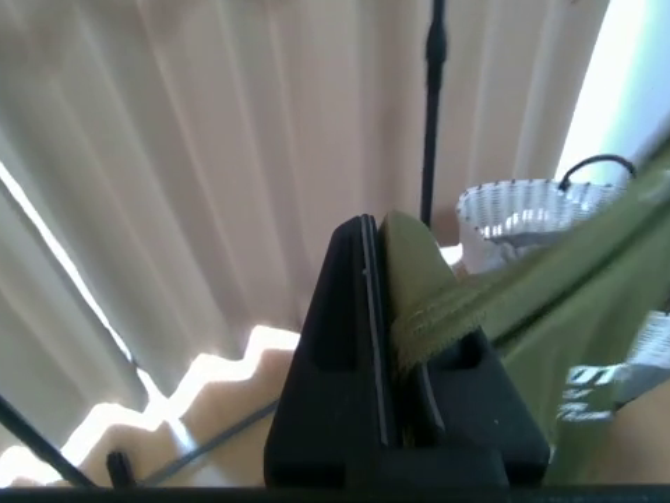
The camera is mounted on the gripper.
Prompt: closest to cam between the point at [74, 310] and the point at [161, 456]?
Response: the point at [74, 310]

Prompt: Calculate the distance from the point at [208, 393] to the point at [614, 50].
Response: 139.1 centimeters

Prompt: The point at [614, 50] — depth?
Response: 118.5 centimeters

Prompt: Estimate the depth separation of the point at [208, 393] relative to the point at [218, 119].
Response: 35.3 centimeters

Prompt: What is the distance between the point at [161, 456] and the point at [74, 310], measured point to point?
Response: 40.9 centimeters

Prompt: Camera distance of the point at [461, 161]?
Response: 120.6 centimeters

